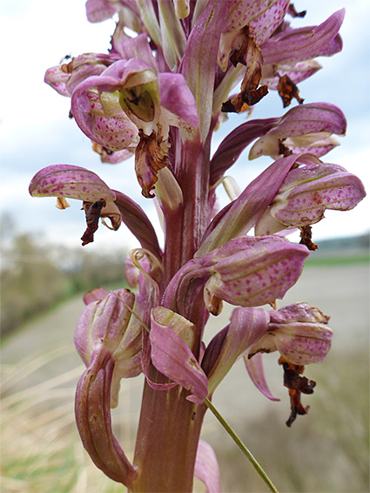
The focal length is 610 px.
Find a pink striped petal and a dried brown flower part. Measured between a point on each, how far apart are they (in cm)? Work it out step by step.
Pink striped petal: at (176, 354), depth ≈ 11.0 cm
Dried brown flower part: at (250, 76), depth ≈ 11.7 cm
Offset in the image plane ≈ 5.4 cm
Depth offset = 11.7 - 11.0 = 0.7 cm
Total distance = √(offset in the image plane² + depth offset²) = √(5.4² + 0.7²) = 5.4 cm
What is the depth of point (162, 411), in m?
0.128
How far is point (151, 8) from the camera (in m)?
0.141
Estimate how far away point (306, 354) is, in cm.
13.3
